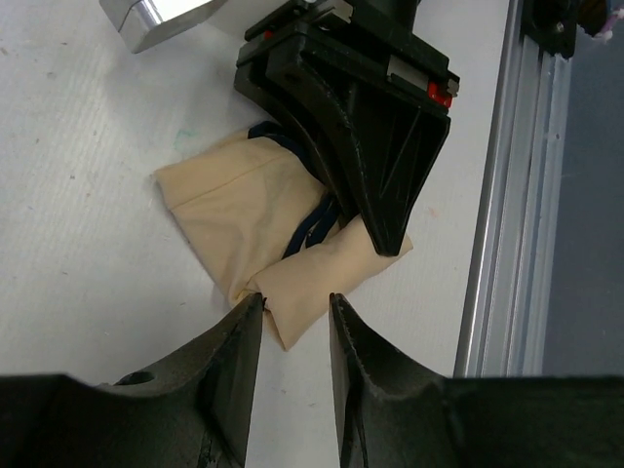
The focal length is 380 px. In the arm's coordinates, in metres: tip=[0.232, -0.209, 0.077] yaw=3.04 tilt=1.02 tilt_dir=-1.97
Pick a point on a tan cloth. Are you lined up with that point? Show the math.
Tan cloth: pixel (239, 199)
Spot straight below the gripper: (247, 293)
Offset right in the picture ≈ -0.011 m
Offset up in the picture ≈ 0.048 m
Picture right, in the arm's axes = (cos(yaw), sin(yaw)) = (cos(3.04), sin(3.04)) = (-0.995, 0.101)
Picture up, in the arm's axes = (-sin(yaw), cos(yaw)) = (-0.101, -0.995)
Move = offset right × picture right + offset up × picture up = -0.011 × (-0.995, 0.101) + 0.048 × (-0.101, -0.995) = (0.006, -0.049) m
New position = tip + move = (0.232, -0.209) + (0.006, -0.049) = (0.238, -0.258) m
Length of the move = √(0.006² + (-0.049)²) = 0.049 m
Lined up (within 0.02 m)? 0.049 ≥ 0.02, so no
